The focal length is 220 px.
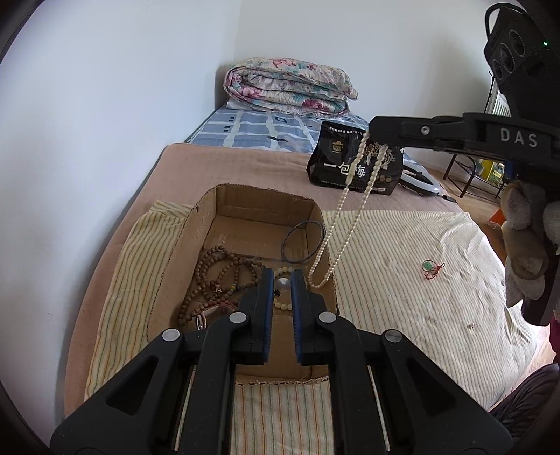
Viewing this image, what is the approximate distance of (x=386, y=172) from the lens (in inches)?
19.15

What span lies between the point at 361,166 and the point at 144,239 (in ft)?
1.56

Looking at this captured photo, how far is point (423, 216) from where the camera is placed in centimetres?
47.3

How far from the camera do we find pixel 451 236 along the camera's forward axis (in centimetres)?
42.6

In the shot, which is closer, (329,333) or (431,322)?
(329,333)

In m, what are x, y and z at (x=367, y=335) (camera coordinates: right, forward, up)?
(0.034, 0.072, -0.046)

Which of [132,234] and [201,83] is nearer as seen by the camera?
[132,234]

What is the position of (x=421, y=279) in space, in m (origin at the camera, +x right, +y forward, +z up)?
(0.250, 0.315, -0.106)

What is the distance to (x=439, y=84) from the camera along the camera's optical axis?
4.238 ft

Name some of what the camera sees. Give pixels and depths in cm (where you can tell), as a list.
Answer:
- cardboard box [261, 205]: 34.3 cm
- striped cloth [403, 280]: 31.0 cm
- pearl necklace [345, 217]

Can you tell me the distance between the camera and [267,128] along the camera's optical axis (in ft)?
2.70

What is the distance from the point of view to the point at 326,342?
2.74 inches

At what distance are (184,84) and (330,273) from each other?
2.266 feet

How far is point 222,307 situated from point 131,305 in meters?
0.13

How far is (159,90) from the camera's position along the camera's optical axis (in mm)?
398

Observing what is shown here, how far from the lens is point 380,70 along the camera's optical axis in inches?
50.89

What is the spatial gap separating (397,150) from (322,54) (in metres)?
1.30

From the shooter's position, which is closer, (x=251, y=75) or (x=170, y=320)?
(x=170, y=320)
